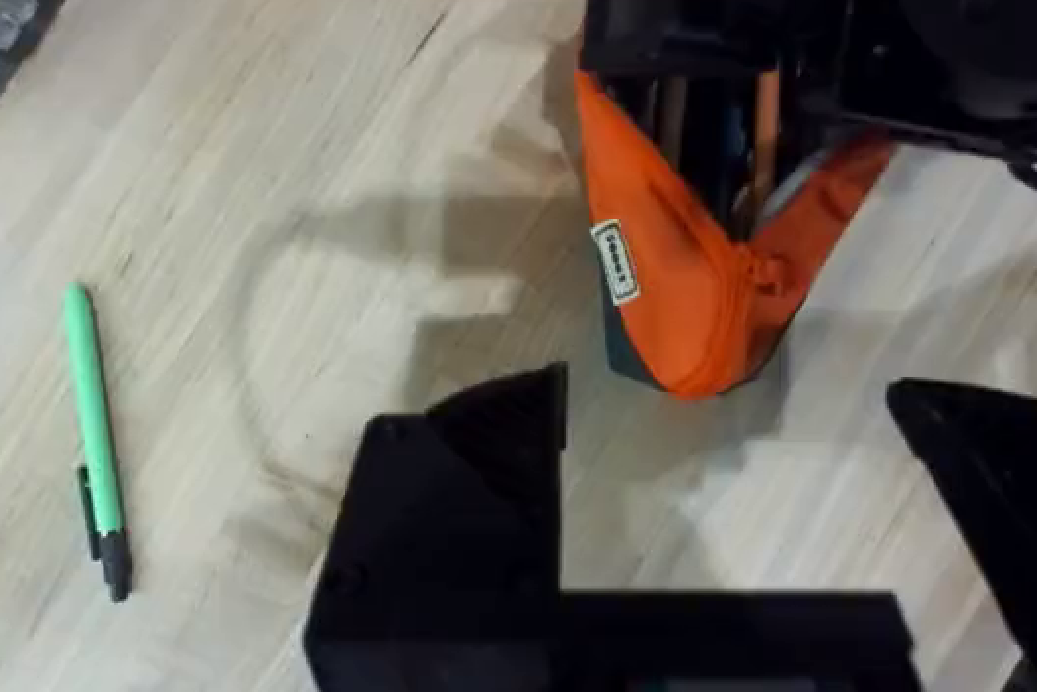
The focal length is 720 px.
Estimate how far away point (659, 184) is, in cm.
28.9
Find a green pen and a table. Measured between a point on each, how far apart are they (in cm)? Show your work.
Green pen: at (93, 434), depth ≈ 32.3 cm
Table: at (298, 160), depth ≈ 33.9 cm
Offset across the image ≈ 15.4 cm
Depth offset = 33.9 - 32.3 = 1.6 cm
Distance = sqrt(offset across the image^2 + depth offset^2) = sqrt(15.4^2 + 1.6^2) = 15.5 cm
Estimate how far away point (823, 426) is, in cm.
38.2
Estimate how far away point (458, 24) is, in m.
0.35
